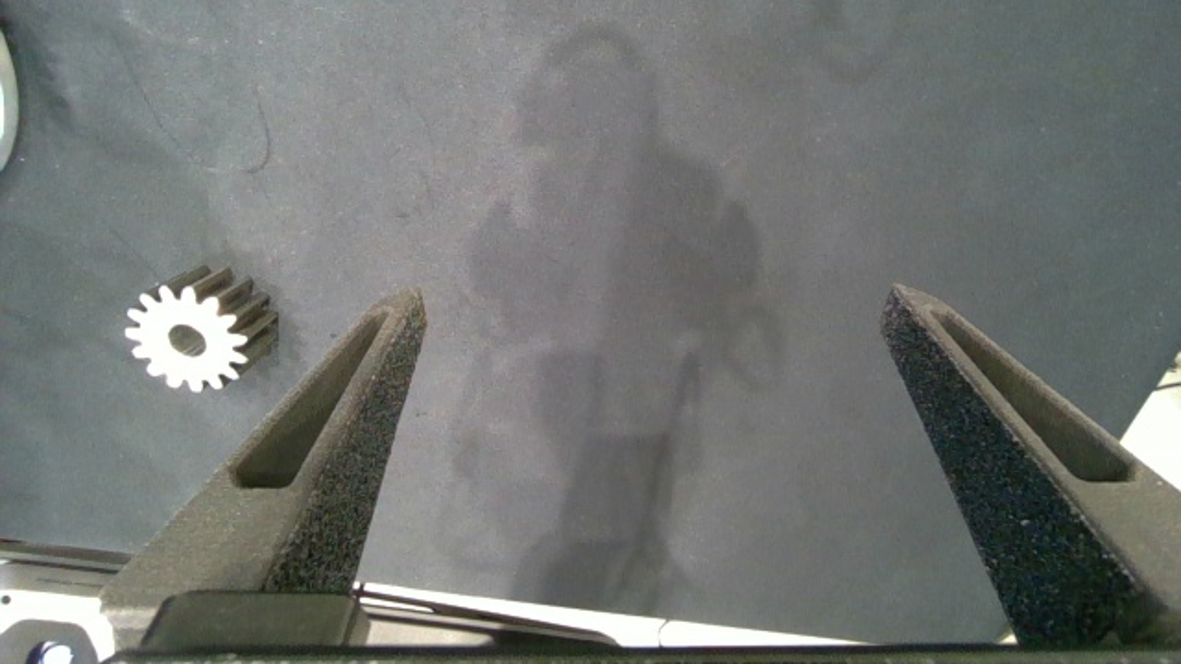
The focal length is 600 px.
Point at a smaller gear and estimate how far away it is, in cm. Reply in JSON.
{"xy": [203, 331], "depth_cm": 25.7}
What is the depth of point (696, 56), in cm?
24.7
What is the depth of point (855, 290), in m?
0.289
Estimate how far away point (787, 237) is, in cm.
27.8
